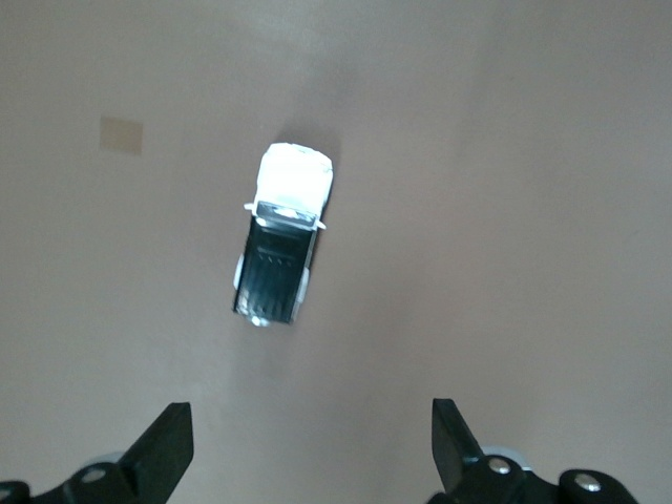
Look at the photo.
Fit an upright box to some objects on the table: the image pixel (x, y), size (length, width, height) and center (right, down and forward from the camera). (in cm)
1. white toy car: [294, 182], [12.8, 5.1, 3.9], [-3.9, -1.3, 30.2] cm

